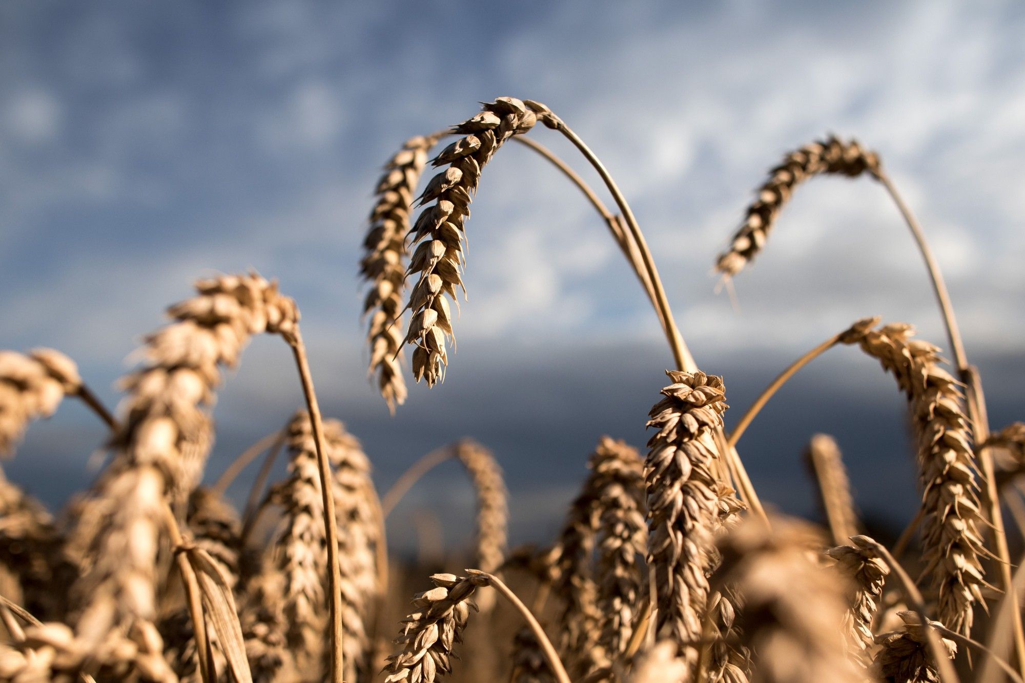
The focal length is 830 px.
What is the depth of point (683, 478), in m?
0.231
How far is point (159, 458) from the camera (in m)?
0.178
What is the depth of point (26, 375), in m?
0.202
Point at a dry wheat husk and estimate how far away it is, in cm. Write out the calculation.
Position in the image: (165, 443)
Endpoints: (82, 634), (236, 277)
Apparent size = sqrt((236 - 82)^2 + (634 - 277)^2) = 389 px
Actual size ≈ 8.5 cm
Depth = focal length * actual size / apparent size = 830 * 8.5 / 389 = 18.1 cm
